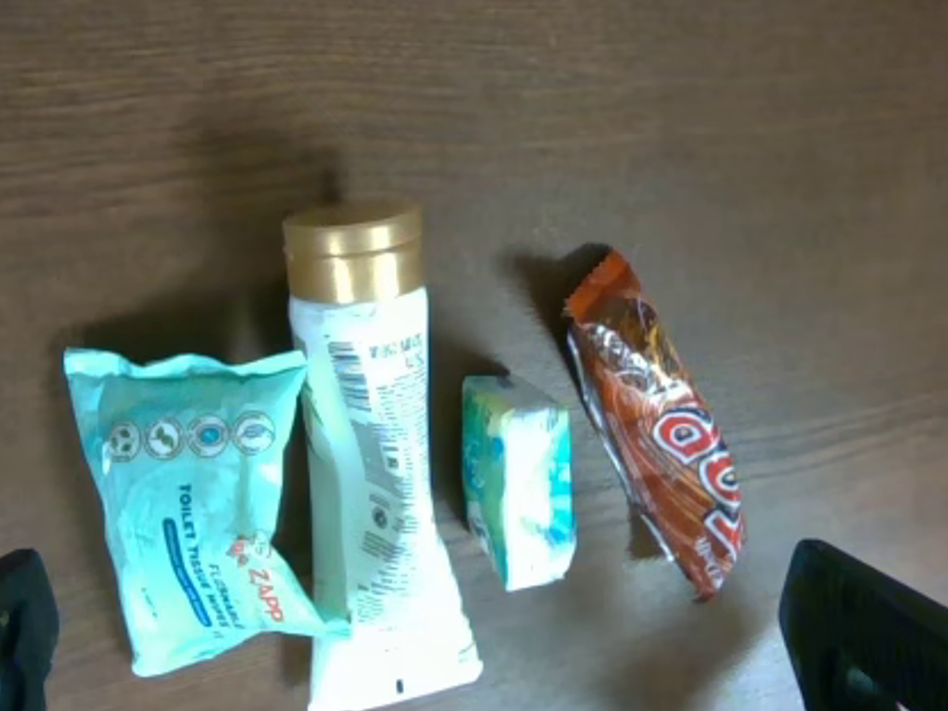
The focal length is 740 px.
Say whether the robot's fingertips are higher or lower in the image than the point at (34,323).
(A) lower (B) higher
A
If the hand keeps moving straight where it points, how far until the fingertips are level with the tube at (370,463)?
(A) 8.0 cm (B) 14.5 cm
B
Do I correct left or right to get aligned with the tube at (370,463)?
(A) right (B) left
B
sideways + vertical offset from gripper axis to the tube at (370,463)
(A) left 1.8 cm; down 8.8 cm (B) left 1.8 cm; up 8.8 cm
A
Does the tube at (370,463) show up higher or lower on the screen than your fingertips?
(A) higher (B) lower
A
